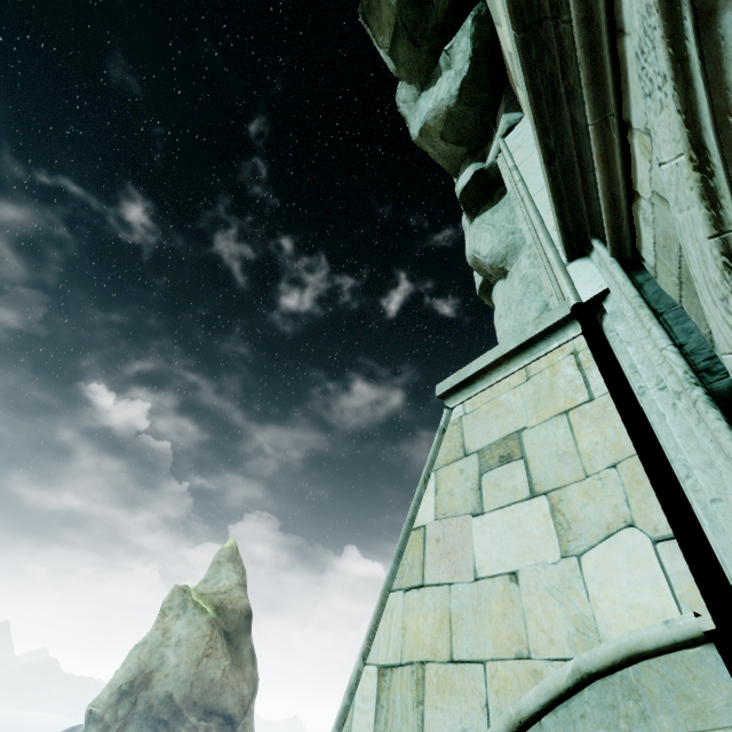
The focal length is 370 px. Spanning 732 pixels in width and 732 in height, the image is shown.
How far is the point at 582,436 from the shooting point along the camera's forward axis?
2.13 metres

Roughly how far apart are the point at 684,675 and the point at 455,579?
120 centimetres

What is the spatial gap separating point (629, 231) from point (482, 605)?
7.66 feet

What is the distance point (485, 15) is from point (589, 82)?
17.7 feet

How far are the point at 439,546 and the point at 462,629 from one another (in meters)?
0.52

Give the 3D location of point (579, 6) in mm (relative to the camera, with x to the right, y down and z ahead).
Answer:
(920, -1552, 1579)

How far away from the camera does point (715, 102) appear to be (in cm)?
112

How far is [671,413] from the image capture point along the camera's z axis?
1.81 m

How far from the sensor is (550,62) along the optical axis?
6.66 ft

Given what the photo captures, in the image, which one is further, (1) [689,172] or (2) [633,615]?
(2) [633,615]

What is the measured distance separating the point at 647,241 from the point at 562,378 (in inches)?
36.0

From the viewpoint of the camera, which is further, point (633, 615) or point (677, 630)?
point (633, 615)

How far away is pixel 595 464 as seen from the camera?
1988 millimetres

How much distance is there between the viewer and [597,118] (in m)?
1.84

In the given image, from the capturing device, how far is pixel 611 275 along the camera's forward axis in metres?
2.37

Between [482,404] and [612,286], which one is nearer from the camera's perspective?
[612,286]

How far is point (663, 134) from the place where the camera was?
1381mm

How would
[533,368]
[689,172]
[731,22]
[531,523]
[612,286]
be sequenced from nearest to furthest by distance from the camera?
[731,22]
[689,172]
[531,523]
[612,286]
[533,368]

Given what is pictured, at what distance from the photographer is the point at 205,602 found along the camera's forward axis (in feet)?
124

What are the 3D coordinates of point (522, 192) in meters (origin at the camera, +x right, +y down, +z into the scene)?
(1.73, -1.92, 4.06)

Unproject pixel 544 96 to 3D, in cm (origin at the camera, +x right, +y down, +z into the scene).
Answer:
(105, -158, 215)

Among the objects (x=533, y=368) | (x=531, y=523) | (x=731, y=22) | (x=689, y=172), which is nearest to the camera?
(x=731, y=22)

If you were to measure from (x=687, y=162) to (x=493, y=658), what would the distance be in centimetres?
234
